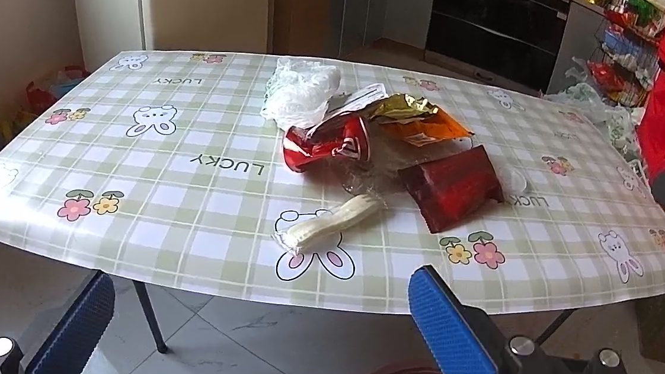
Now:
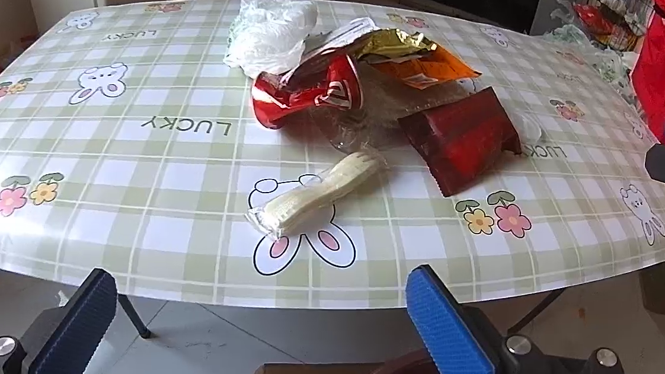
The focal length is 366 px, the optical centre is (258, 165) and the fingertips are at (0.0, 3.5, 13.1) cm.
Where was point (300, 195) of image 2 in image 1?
[315, 223]
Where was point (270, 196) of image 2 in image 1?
[292, 223]
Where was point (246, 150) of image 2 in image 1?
[275, 187]
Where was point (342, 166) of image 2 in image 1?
[349, 204]
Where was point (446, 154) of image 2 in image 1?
[436, 200]
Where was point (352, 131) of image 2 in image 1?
[361, 178]
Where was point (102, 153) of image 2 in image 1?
[157, 179]
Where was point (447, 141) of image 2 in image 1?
[438, 189]
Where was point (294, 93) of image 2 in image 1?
[316, 145]
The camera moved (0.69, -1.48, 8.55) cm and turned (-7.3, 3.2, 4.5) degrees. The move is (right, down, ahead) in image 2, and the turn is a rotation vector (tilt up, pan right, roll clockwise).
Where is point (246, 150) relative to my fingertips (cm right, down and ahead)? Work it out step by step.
Match in image 1: (275, 187)
Lens distortion: small
Without the rotation = (275, 187) rotated by (7.3, -3.2, -4.5) degrees = (254, 140)
Disparity in y = 140 − 150 = -10 px
Pixels from centre = 140 − 165 = -25 px
Depth = (focal length × move down − pixels from centre × move ahead) ÷ disparity = (366 × (-1.48) − (-25) × 8.55) ÷ (-10) = (-541.68 − (-213.75)) ÷ (-10) = -327.93 ÷ (-10) = 32.8 cm
Right of the camera = (x − centre x) × depth ÷ focal length = (246 − 258) × 32.8 ÷ 366 = -1.1 cm
Down from the camera = (y − centre y) × depth ÷ focal length = (150 − 165) × 32.8 ÷ 366 = -1.3 cm
From the fingertips = (right, down, depth) − fingertips = (-1.1, -1.3, 32.8) − (0.0, 3.5, 13.1) = (-1.1, -4.8, 19.7) cm
Would closing now pinch that exact spot? no
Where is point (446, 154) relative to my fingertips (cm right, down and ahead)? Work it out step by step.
Match in image 1: (436, 200)
Lens distortion: significant, but it mostly cancels in the depth
Without the rotation = (436, 200) rotated by (7.3, -3.2, -4.5) degrees = (411, 140)
Disparity in x = 411 − 446 = -35 px
Pixels from centre = 411 − 258 = 153 px
Depth = (focal length × move right − pixels from centre × move ahead) ÷ disparity = (366 × 0.69 − 153 × 8.55) ÷ (-35) = (252.54 − 1308.15) ÷ (-35) = -1055.61 ÷ (-35) = 30.2 cm
Right of the camera ≈ 17.0 cm
Down from the camera ≈ -1.0 cm
From the fingertips = (right, down, depth) − fingertips = (17.0, -1.0, 30.2) − (0.0, 3.5, 13.1) = (17.0, -4.5, 17.1) cm
Would closing now pinch that exact spot? no
